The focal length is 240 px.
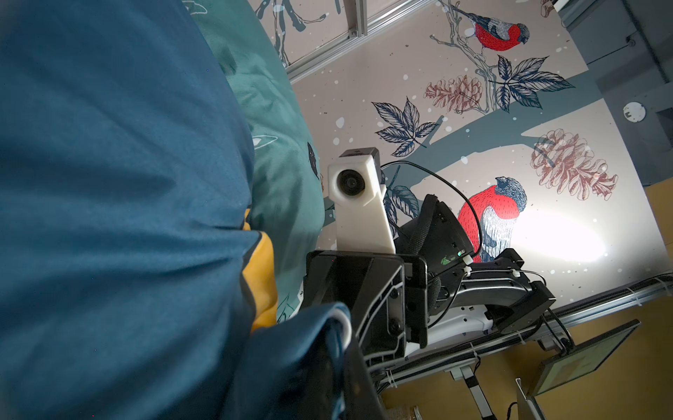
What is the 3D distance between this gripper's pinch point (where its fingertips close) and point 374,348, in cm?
7.3

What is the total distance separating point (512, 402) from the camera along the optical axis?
0.71 metres

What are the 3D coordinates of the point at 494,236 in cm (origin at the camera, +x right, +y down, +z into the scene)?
(49.4, 8.9, 72.7)

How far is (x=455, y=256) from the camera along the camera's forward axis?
0.809 feet

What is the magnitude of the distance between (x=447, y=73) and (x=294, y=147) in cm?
67.0

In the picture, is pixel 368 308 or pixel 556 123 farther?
pixel 556 123

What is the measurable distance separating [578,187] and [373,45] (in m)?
0.75

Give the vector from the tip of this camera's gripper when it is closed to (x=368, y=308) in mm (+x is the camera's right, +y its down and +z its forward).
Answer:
(19, 5, 39)

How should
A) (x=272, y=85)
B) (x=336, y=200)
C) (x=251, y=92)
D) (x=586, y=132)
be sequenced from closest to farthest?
(x=336, y=200) → (x=251, y=92) → (x=272, y=85) → (x=586, y=132)

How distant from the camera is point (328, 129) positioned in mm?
828

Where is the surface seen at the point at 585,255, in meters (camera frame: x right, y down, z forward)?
(0.724, 0.135, 0.677)

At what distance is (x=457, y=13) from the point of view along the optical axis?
2.475ft

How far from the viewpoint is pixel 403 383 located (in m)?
0.76

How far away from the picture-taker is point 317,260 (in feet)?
0.62

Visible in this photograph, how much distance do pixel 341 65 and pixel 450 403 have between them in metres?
1.10

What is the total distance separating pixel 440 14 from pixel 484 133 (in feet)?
1.30

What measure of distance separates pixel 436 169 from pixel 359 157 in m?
0.67

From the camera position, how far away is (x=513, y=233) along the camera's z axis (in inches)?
28.21

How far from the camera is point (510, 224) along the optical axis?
71.8 centimetres

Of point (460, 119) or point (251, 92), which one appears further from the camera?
point (460, 119)

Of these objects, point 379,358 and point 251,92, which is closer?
point 379,358

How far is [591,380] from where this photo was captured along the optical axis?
2.313 ft

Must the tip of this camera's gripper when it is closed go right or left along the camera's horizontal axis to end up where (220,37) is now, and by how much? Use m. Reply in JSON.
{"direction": "left", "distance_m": 0.136}

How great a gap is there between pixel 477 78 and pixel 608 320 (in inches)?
30.10

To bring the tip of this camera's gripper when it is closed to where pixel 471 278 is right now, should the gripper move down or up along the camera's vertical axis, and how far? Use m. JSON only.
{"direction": "down", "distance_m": 0.049}

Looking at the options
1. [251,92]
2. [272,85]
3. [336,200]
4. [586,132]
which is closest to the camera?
[336,200]

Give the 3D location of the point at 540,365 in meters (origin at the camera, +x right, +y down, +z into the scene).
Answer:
(0.511, 0.370, 0.582)
